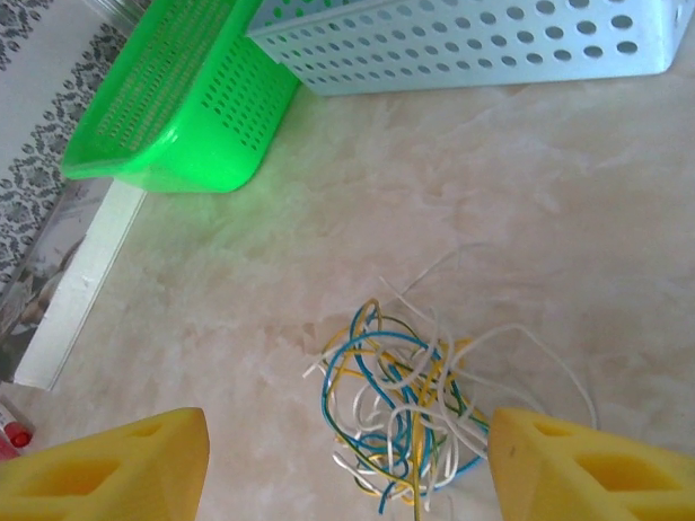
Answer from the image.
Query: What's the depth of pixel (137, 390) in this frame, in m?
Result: roughly 0.367 meters
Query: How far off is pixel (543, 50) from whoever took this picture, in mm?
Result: roughly 229 millimeters
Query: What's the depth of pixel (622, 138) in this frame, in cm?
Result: roughly 21.4 centimeters
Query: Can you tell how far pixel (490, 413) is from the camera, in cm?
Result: roughly 19.4 centimeters
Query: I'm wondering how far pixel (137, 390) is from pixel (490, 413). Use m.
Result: roughly 0.297 meters
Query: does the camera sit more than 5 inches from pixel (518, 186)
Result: yes
